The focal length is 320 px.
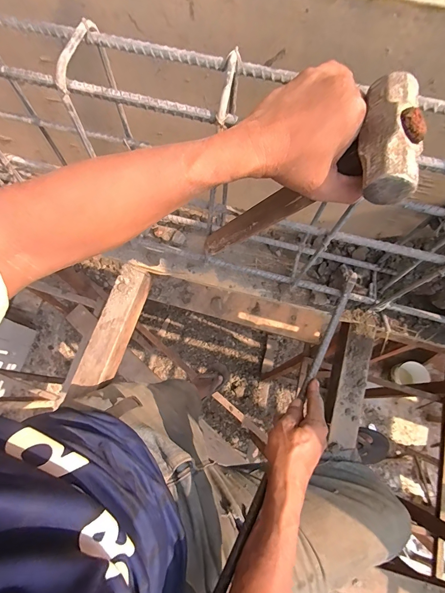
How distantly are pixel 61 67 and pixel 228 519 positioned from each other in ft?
1.900

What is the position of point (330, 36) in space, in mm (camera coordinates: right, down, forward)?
(113, -275, 355)

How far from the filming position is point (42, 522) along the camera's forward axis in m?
0.239

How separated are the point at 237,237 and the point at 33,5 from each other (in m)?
0.374

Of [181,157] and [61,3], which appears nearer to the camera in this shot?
[181,157]

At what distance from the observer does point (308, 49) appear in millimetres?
372

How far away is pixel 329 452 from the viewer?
0.560 m

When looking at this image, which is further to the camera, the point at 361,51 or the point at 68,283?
the point at 68,283

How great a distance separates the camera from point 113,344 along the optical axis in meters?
0.623

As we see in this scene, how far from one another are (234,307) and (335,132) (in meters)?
1.495

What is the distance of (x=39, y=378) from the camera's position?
2.503 metres

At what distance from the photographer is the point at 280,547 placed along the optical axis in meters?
0.327

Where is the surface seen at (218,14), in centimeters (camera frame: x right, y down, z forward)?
(-0.5, -30.8, 36.6)

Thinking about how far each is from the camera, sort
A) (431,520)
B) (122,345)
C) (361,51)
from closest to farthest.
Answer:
(361,51) < (122,345) < (431,520)

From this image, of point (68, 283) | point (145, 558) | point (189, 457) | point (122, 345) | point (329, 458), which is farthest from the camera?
point (68, 283)

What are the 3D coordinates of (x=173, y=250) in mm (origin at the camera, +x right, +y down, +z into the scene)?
(-95, -87, 621)

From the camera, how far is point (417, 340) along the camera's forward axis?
2.090 ft

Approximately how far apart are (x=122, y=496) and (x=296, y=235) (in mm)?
547

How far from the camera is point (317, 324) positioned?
5.465 feet

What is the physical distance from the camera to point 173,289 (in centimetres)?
180.1

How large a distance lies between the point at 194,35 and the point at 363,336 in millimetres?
546

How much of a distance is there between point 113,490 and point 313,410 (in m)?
0.258

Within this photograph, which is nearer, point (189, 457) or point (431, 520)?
point (189, 457)
